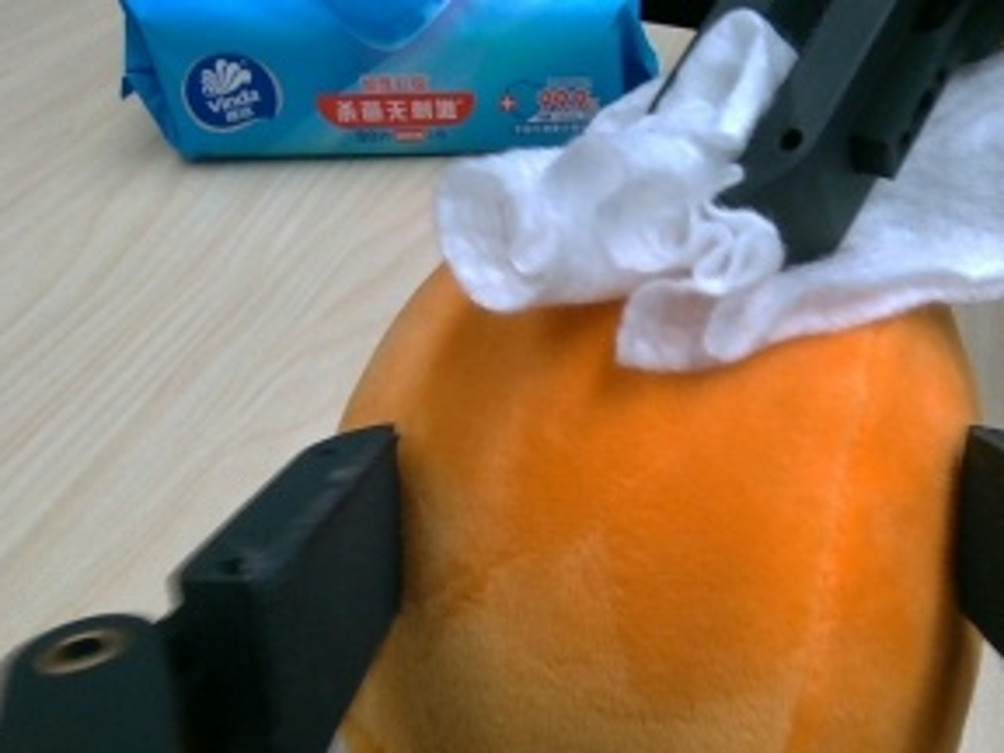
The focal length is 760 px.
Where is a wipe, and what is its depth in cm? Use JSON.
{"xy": [587, 221], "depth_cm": 8.8}
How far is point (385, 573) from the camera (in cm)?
8.5
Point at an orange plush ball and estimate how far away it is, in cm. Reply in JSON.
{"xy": [674, 664], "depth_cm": 7.4}
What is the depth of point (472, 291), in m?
0.091
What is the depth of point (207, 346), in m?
0.243
